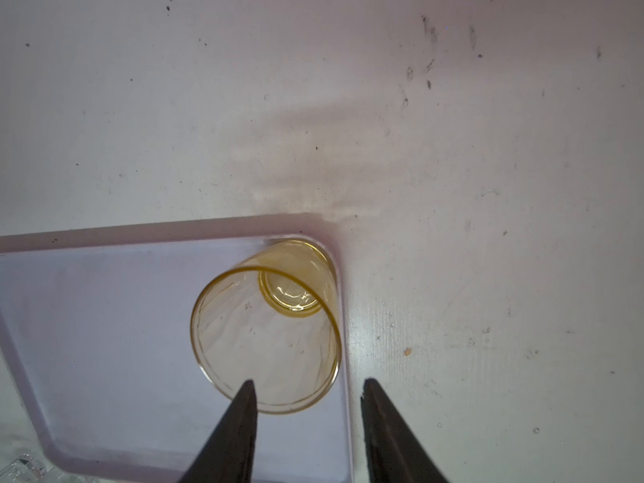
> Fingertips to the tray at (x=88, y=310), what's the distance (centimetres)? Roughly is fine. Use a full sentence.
Distance from the claw tips to the tray is estimated at 29 centimeters.
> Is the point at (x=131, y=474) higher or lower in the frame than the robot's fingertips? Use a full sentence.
The point at (x=131, y=474) is lower in the frame.
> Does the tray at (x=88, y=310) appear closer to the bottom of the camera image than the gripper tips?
No.
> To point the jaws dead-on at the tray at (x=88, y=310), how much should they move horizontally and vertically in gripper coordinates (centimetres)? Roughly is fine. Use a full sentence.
To center the tray at (x=88, y=310) on the tool axis, the gripper moves 22 centimeters to the left and 10 centimeters down.
